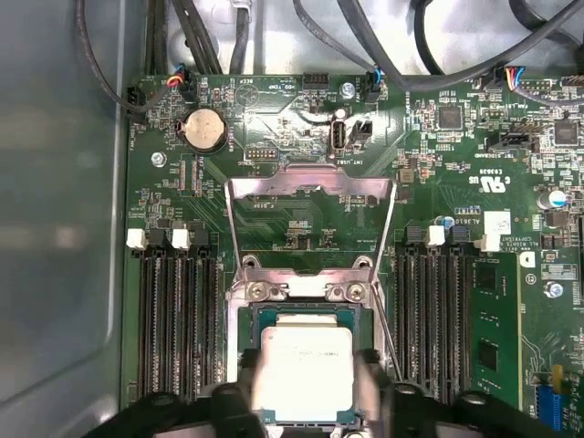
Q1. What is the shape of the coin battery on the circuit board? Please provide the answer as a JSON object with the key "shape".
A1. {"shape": "round"}

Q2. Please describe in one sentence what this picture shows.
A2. The picture shows a green computer motherboard inside a metal case, with a processor in an opened socket, memory slots on either side, cables along the top, and dark gripper fingers at the bottom edge.

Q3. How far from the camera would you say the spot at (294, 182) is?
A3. Estimated at 0.179 meters.

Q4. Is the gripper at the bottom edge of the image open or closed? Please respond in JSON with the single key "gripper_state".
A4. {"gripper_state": "open"}

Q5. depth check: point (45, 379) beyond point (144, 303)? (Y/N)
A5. N.

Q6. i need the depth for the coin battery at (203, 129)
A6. Around 0.176 meters.

